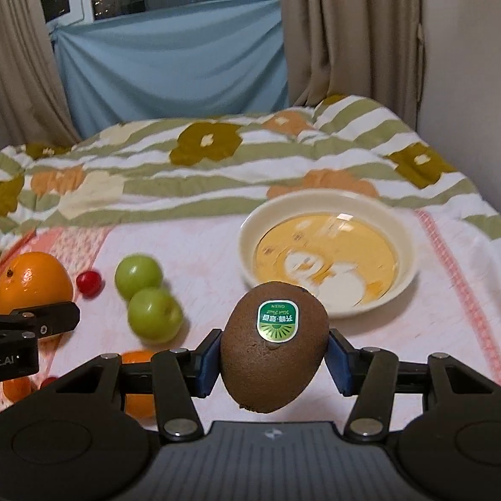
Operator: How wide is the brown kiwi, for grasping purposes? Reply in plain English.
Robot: The physical width of the brown kiwi comes out to 4.2 cm.
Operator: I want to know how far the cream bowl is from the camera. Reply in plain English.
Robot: The cream bowl has a depth from the camera of 33.4 cm.
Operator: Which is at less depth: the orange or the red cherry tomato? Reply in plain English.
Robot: Of the orange and the red cherry tomato, the one in front from the camera's view is the orange.
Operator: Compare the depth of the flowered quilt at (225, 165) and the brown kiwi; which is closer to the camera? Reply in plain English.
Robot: Depth-wise, of the flowered quilt and the brown kiwi, the nearer is the brown kiwi.
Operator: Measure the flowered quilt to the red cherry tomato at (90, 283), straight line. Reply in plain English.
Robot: The flowered quilt and the red cherry tomato are 64.9 cm apart.
